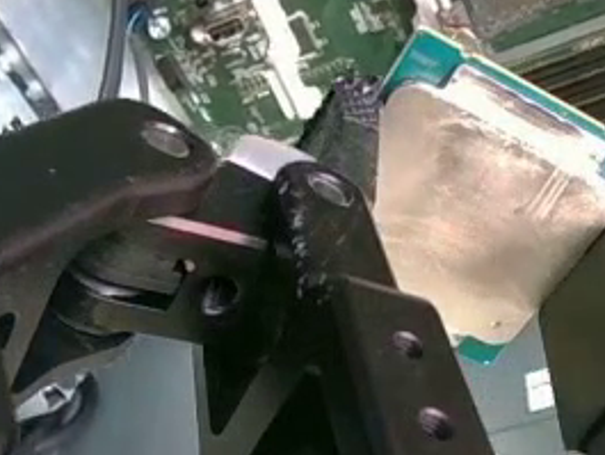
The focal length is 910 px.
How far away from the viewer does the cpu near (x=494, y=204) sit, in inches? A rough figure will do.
6 in from the camera.
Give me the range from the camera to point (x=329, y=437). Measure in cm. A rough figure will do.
Roughly 8 cm.
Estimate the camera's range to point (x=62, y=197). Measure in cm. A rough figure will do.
Somewhere near 9 cm.
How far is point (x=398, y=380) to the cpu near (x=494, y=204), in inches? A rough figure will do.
Roughly 3 in in a straight line.
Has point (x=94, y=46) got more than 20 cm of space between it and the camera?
Yes
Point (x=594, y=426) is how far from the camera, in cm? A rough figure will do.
I'd estimate 12 cm.
